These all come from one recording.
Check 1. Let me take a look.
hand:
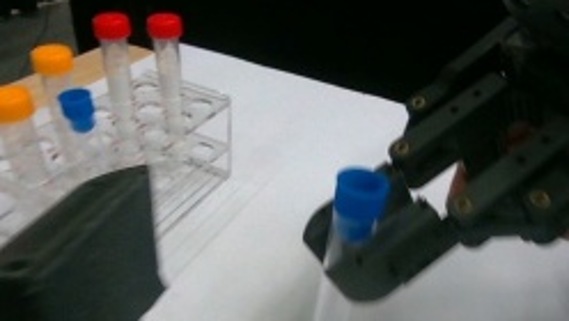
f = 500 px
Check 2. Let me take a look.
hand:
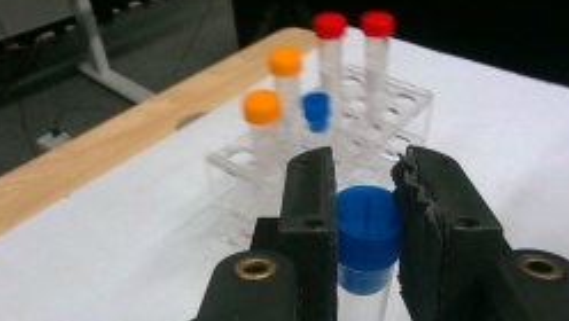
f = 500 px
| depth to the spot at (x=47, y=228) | 15 in |
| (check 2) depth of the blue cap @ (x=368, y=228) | 4 in |
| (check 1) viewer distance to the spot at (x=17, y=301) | 3 in |
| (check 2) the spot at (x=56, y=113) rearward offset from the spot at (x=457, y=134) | 50 in |
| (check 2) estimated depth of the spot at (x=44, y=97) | 70 in |
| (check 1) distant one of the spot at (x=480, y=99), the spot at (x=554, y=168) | the spot at (x=480, y=99) |
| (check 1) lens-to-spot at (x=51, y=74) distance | 12 in |
